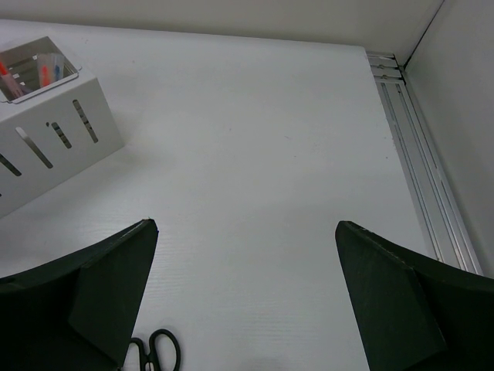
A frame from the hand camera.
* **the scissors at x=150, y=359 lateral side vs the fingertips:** left
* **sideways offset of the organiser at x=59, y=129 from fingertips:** left 21.1 cm
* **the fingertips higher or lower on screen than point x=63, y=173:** lower
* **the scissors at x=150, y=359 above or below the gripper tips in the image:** below
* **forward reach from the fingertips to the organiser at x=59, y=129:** 18.6 cm
